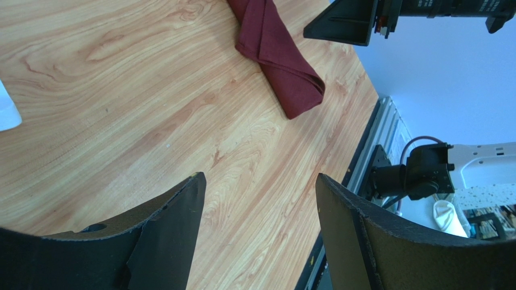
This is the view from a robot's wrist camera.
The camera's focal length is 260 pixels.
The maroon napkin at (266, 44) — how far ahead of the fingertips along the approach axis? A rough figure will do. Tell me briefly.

27 centimetres ahead.

